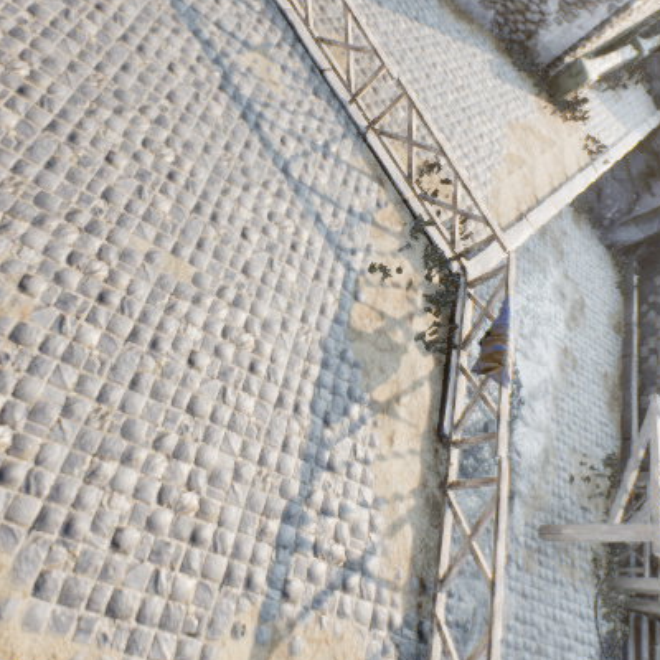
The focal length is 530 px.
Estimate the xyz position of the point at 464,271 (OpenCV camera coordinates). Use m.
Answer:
(2.51, -1.13, 9.71)

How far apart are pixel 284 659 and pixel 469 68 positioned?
12.5 m

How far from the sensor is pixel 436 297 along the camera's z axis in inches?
356

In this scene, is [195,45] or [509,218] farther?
[509,218]

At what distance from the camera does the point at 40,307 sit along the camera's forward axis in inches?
227

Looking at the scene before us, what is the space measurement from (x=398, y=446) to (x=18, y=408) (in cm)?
481

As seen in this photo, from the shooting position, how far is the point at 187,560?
594cm

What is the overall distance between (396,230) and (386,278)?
3.92 ft

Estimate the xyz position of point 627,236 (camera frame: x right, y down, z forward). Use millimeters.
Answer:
(11439, -3642, 19737)

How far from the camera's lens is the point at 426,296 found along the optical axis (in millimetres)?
8969

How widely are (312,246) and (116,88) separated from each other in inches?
140

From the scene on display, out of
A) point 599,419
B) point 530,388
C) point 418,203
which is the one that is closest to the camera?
point 418,203

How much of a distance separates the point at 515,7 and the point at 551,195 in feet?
17.5

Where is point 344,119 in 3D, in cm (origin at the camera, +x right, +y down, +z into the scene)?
(26, -391, 932)

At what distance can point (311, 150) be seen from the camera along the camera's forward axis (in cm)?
863

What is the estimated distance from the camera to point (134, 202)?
6.68 meters

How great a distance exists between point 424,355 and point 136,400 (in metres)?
4.54

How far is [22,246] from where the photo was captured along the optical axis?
5832 mm

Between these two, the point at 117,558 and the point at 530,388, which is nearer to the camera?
the point at 117,558

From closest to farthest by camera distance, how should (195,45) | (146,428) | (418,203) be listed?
(146,428) < (195,45) < (418,203)

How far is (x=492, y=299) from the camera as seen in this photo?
8706mm

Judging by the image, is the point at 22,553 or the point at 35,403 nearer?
the point at 22,553

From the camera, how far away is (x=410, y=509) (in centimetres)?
766
